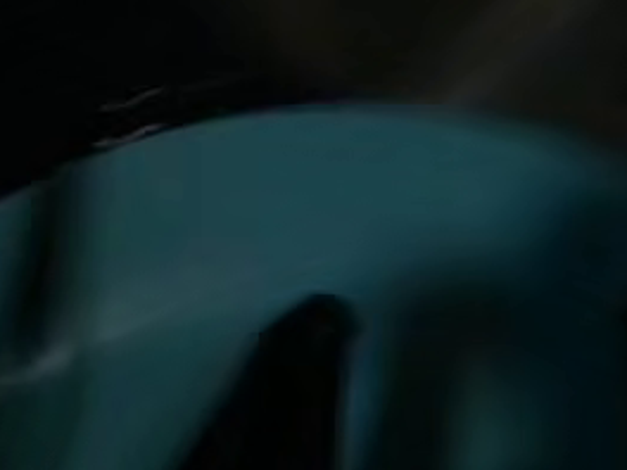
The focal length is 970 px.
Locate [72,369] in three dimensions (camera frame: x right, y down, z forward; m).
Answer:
(-0.040, 0.022, 0.167)

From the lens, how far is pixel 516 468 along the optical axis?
0.13 metres

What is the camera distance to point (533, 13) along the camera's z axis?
490 mm

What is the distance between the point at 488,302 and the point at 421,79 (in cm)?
33.0

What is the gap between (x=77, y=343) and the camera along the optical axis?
0.551 ft

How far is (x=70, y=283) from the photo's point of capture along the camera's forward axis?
17.1cm

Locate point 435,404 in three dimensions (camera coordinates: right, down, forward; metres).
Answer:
(0.018, 0.025, 0.144)

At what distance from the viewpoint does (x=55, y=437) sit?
16.2 centimetres

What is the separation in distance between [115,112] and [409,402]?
0.13 m

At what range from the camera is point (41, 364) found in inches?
6.59

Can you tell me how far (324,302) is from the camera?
0.11 metres

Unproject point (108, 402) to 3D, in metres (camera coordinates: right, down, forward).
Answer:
(-0.033, 0.027, 0.163)

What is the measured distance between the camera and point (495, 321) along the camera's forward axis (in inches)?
5.75

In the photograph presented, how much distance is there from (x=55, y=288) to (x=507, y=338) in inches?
3.06

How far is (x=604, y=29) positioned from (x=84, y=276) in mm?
392

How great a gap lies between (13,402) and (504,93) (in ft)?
1.19

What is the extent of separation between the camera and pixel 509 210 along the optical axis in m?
0.15

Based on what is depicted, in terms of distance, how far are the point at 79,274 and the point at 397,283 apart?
0.06 m

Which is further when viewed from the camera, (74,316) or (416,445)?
(74,316)
